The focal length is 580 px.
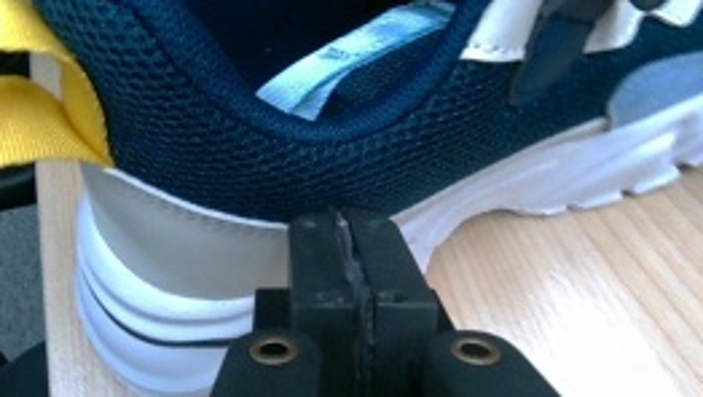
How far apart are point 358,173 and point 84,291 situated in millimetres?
86

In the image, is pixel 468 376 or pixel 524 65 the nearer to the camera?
pixel 468 376

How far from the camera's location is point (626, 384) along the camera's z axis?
5.68 inches

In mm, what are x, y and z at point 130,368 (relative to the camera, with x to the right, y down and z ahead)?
(-56, 43, 140)

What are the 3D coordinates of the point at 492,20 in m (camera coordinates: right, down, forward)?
(0.027, -0.034, 0.118)

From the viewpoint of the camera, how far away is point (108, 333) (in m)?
0.141

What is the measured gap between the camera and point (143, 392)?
146mm

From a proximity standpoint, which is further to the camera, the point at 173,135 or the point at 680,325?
the point at 680,325

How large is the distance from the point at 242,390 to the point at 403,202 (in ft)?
0.247

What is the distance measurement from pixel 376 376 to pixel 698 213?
0.427 feet

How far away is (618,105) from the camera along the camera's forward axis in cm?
15.0

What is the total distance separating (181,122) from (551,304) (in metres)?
0.106

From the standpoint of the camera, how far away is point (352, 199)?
0.358 ft

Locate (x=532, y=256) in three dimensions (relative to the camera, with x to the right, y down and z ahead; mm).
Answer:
(49, 16, 164)

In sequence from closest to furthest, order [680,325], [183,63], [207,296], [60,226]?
1. [183,63]
2. [207,296]
3. [680,325]
4. [60,226]

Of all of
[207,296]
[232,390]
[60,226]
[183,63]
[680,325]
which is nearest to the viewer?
[232,390]

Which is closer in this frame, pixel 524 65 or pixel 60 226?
pixel 524 65

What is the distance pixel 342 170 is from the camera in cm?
10.7

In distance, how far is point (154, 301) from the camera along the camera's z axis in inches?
5.24

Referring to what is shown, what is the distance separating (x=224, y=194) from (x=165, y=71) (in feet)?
0.090

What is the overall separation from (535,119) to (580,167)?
0.101 feet

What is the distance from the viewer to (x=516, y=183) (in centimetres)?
15.9

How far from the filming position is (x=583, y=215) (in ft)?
0.557
